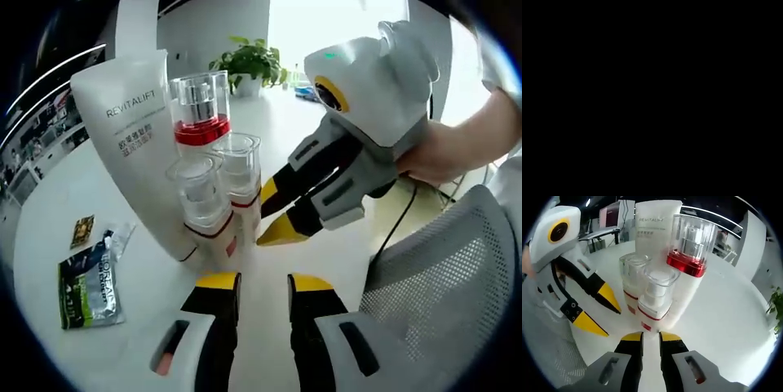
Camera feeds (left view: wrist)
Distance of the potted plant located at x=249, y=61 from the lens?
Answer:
Maybe 62.9 centimeters.
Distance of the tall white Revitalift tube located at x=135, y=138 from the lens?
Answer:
Maybe 6.7 centimeters.
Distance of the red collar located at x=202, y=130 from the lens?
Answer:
Maybe 10.6 centimeters.
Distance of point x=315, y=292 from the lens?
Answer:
Maybe 7.8 centimeters.
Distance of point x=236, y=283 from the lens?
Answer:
Maybe 9.2 centimeters.
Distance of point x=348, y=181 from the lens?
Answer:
Maybe 11.0 centimeters.
